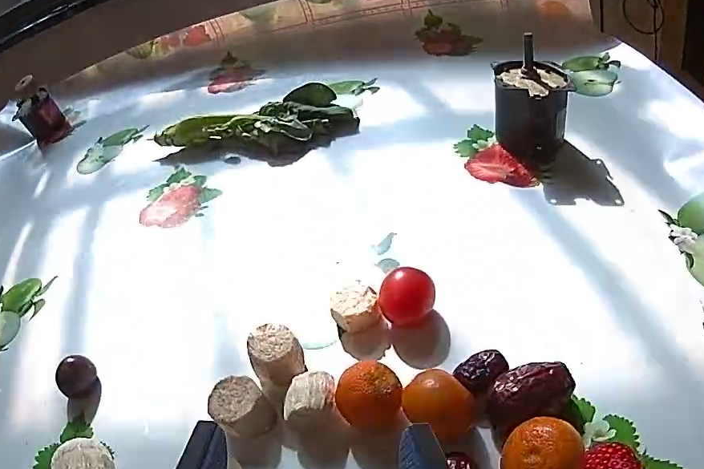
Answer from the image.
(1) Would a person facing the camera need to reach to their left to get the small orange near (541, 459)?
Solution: yes
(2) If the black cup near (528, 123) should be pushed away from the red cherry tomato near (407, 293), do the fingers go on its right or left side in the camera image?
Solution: left
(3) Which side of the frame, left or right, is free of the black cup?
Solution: left
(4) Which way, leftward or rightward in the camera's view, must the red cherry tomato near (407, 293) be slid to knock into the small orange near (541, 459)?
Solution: rightward
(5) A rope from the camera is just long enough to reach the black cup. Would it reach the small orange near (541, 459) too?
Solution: yes
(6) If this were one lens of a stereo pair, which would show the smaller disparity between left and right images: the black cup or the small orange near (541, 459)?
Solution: the black cup
